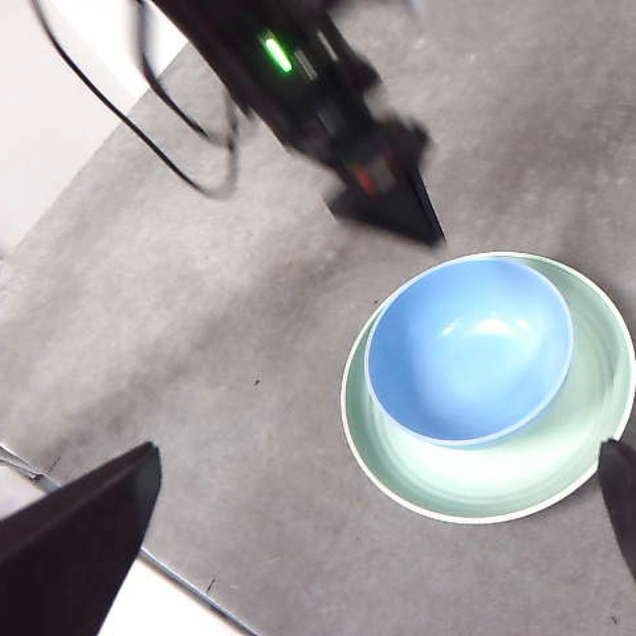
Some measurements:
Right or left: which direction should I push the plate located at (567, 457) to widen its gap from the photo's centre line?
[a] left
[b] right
b
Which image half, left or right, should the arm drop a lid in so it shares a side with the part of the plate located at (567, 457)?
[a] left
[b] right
b
